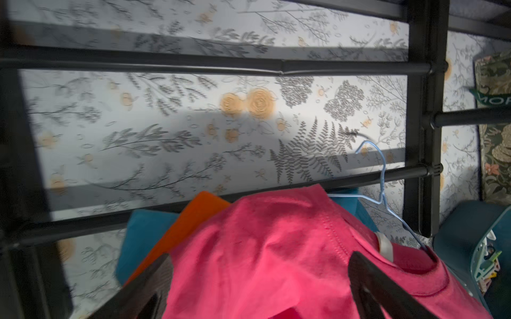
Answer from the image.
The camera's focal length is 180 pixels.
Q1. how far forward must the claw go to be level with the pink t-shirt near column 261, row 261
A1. Around 3.5 centimetres to go.

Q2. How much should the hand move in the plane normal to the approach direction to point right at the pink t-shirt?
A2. Approximately 0.3 centimetres to the right and 5.2 centimetres down.

